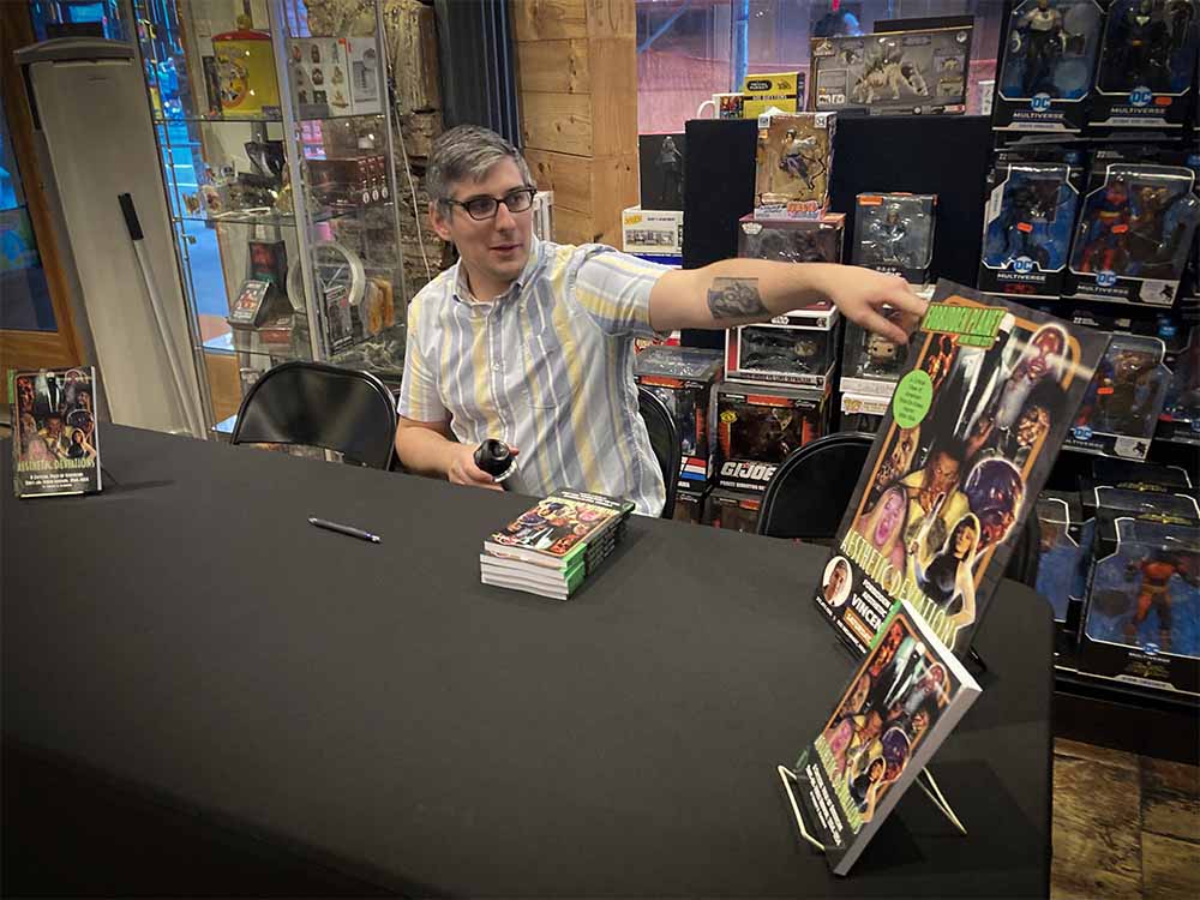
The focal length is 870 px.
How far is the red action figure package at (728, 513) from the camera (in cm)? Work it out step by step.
Edges: (704, 506), (760, 513)
True size ~ 18.7 cm
Size in the image = sqrt((760 - 704)**2 + (513 - 506)**2) = 56 px
Depth = focal length * true size / size in the image = 870 * 18.7 / 56 = 290.5 cm
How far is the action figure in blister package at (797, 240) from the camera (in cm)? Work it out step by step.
Edges: (738, 236), (843, 238)
True size ~ 31.7 cm
Size in the image = sqrt((843 - 738)**2 + (238 - 236)**2) = 105 px
Depth = focal length * true size / size in the image = 870 * 31.7 / 105 = 262.7 cm
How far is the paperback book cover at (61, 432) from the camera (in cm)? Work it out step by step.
Edges: (55, 369), (55, 496)
True size ~ 23.1 cm
Size in the image = 496 - 369 = 127 px
Depth = focal length * true size / size in the image = 870 * 23.1 / 127 = 158.2 cm
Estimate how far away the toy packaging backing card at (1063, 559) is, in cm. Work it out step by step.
Edges: (1060, 495), (1059, 624)
True size ~ 34.3 cm
Size in the image = sqrt((1060 - 1059)**2 + (624 - 495)**2) = 129 px
Depth = focal length * true size / size in the image = 870 * 34.3 / 129 = 231.3 cm
